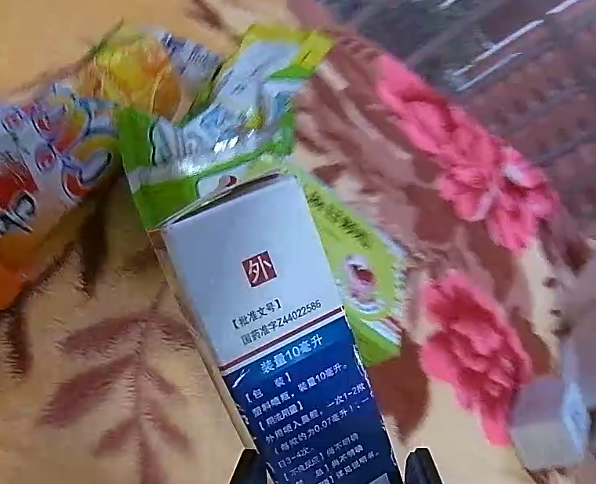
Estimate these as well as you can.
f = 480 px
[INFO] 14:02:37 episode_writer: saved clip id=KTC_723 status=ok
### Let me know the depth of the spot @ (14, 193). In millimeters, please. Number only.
166

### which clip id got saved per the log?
The saved clip id is KTC_723.

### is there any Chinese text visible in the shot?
Yes, there is.

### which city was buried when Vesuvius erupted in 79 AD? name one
Pompeii was buried by the eruption of Vesuvius in 79 AD.

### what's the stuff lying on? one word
Blanket

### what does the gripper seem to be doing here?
It seems to be picking up or moving a white and blue medicine box among some packets.

